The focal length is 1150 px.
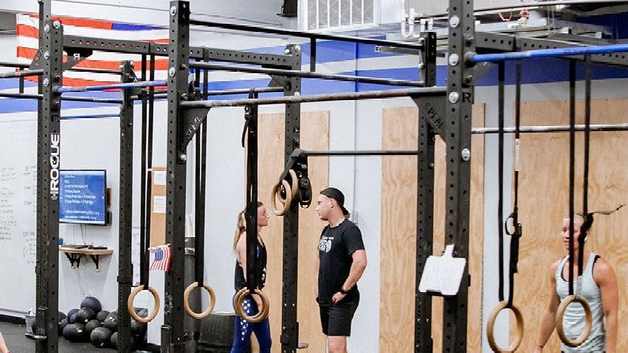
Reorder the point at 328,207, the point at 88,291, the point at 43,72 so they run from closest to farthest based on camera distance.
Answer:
the point at 43,72 < the point at 328,207 < the point at 88,291

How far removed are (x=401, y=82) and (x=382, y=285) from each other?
4.36m

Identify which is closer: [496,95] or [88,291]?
[496,95]

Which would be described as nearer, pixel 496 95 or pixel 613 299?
pixel 613 299

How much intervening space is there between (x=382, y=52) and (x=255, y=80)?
1.13m

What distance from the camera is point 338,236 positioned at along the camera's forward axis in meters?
8.01

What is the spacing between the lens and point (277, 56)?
22.3ft

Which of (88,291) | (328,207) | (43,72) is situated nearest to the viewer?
(43,72)

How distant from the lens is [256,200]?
19.0 ft

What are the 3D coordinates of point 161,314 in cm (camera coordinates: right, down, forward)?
(-153, 137, 1143)

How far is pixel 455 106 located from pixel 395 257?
5.64 meters

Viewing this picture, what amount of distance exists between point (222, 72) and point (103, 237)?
2.75 metres

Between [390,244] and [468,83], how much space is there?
5.67m

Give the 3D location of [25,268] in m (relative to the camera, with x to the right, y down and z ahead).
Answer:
(-3.39, 1.08, 13.39)

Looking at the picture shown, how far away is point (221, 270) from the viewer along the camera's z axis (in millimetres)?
11205

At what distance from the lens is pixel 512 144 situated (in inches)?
362

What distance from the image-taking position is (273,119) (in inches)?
419

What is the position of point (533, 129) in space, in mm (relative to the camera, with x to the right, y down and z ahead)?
(1127, -241, 6031)

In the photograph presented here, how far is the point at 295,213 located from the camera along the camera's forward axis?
657 centimetres

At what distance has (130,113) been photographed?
7.71 meters

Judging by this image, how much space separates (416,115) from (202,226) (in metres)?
3.80

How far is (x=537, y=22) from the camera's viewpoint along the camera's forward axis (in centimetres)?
799
